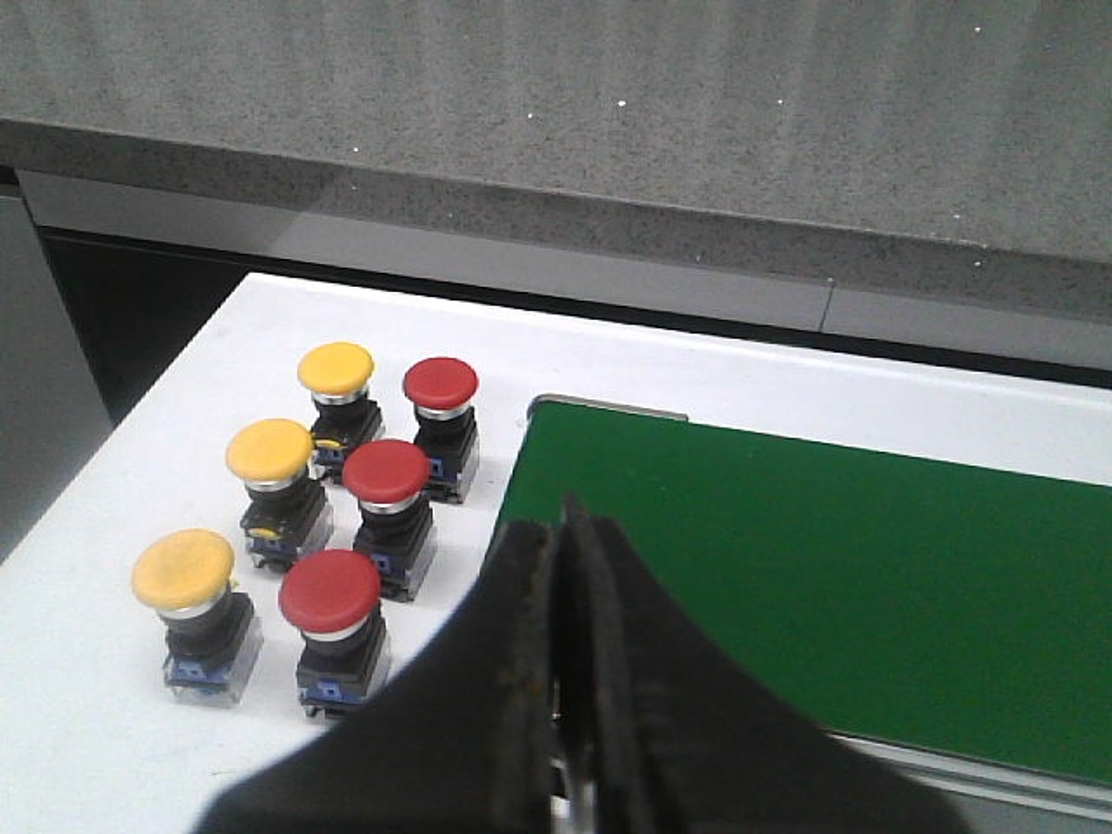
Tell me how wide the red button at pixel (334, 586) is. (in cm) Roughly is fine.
4 cm
